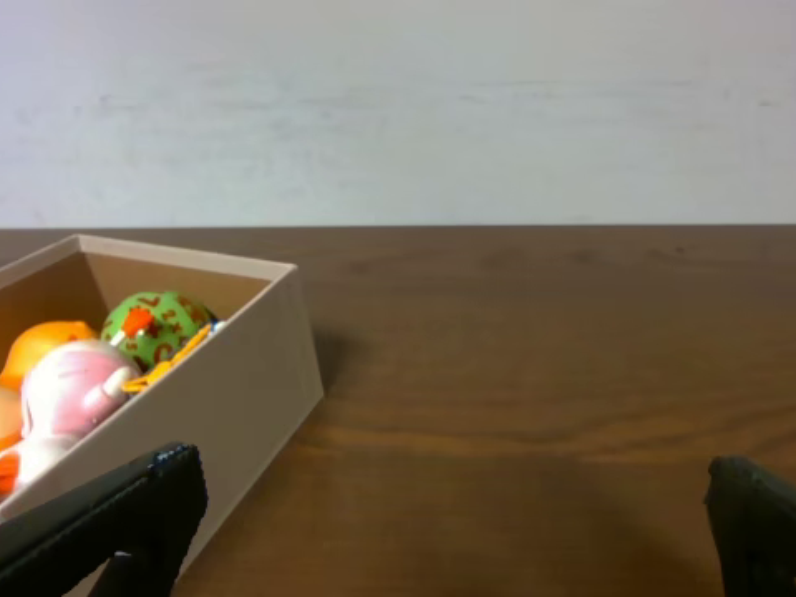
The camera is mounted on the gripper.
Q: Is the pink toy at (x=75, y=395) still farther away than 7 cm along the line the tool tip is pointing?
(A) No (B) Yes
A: (B) Yes
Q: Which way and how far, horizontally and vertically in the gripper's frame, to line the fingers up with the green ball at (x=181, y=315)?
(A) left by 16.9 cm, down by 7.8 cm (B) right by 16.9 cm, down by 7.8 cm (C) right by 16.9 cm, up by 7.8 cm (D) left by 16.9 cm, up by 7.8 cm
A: (A) left by 16.9 cm, down by 7.8 cm
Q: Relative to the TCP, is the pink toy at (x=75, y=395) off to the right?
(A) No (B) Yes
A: (A) No
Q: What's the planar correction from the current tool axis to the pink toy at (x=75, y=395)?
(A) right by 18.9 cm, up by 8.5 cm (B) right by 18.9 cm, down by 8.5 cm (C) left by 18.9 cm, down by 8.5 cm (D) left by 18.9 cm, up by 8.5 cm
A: (C) left by 18.9 cm, down by 8.5 cm
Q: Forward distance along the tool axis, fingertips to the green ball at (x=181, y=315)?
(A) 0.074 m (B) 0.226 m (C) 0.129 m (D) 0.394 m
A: (B) 0.226 m
